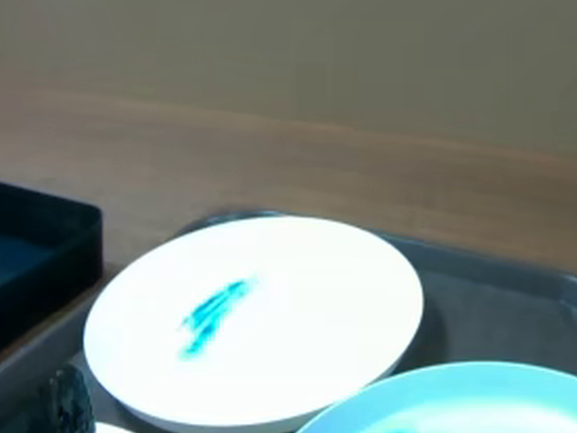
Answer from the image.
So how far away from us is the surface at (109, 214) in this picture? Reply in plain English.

The surface at (109, 214) is at a depth of 0.556m.

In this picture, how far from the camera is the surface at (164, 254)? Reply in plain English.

The photo places the surface at (164, 254) at a depth of 0.457m.

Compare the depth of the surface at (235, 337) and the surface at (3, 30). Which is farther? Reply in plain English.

Comparing the surface at (3, 30) and the surface at (235, 337), the more distant object is the surface at (3, 30).

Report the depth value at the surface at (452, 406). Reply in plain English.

The camera is separated from the surface at (452, 406) by 0.325m.

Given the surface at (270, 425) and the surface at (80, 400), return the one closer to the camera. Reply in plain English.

Between the surface at (270, 425) and the surface at (80, 400), the one more in the foreground is the surface at (80, 400).

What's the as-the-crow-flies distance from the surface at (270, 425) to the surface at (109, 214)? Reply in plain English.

The estimated distance from the surface at (109, 214) to the surface at (270, 425) is 0.274m.

